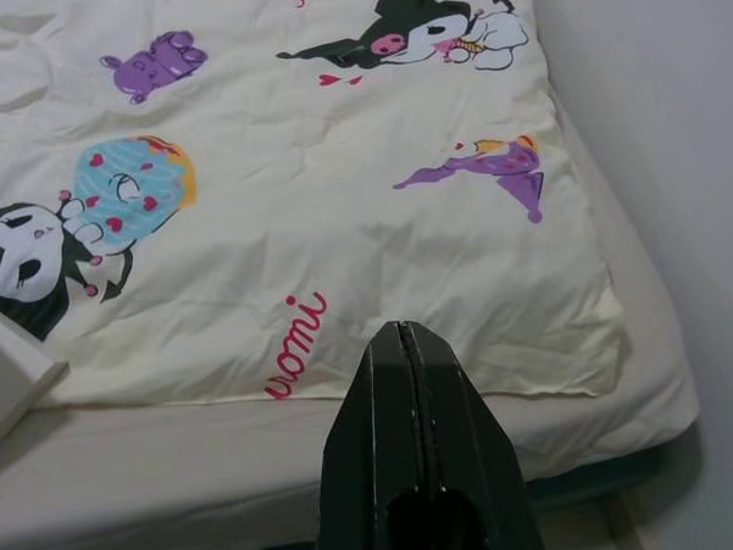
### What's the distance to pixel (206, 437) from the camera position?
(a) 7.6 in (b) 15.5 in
(b)

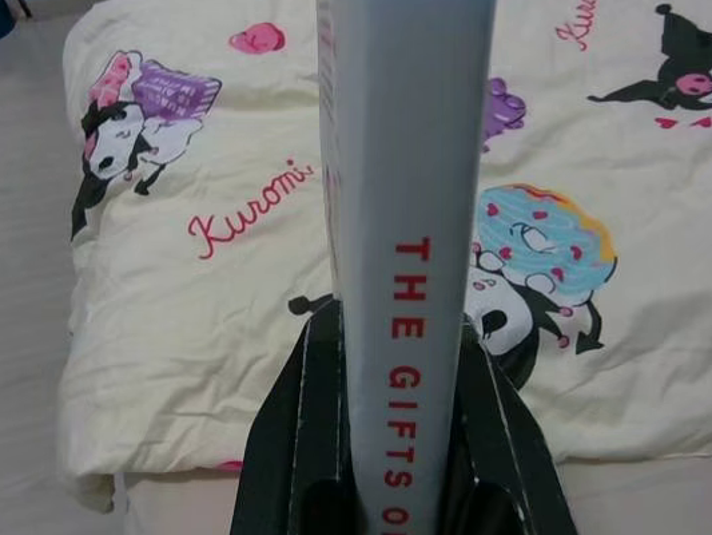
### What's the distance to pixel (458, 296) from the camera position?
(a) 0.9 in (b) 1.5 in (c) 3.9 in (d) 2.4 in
(d)

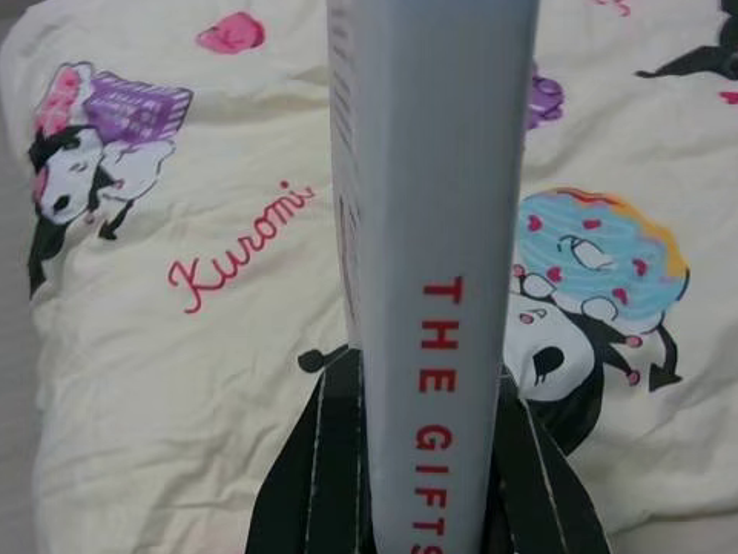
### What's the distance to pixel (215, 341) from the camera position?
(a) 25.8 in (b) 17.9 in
(b)

